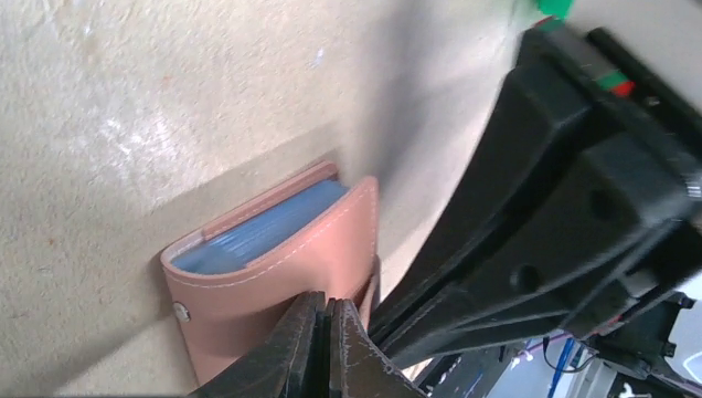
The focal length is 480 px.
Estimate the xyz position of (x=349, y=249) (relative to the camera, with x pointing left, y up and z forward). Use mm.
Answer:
(1, -17, 159)

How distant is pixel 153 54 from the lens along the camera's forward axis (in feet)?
0.37

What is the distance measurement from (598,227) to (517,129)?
33 mm

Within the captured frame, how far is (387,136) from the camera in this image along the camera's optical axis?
0.20 m

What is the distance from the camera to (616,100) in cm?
11.4

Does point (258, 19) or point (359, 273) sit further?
point (359, 273)

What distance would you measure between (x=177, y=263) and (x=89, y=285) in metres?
0.02

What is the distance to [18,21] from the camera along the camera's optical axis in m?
0.09

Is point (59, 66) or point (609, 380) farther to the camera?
point (609, 380)

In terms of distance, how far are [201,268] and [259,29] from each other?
6.8cm

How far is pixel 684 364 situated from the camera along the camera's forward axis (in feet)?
1.32

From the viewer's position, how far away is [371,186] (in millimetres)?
161

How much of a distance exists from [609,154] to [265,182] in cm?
9.9

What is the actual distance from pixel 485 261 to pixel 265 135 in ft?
0.25

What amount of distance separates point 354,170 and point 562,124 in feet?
0.30

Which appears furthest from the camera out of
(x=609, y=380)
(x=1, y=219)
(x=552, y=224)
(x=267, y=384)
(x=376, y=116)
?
(x=609, y=380)

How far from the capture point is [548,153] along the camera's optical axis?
12.3 centimetres

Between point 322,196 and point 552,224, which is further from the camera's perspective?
point 322,196

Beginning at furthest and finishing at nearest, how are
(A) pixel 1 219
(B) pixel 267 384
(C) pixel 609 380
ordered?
(C) pixel 609 380, (A) pixel 1 219, (B) pixel 267 384

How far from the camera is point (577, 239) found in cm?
11.8

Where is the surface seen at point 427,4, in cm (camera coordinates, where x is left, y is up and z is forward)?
(-3.1, 7.8, 19.6)

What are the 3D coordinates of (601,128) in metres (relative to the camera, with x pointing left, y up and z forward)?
(-0.061, 0.017, 0.118)

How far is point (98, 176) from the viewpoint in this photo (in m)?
0.11
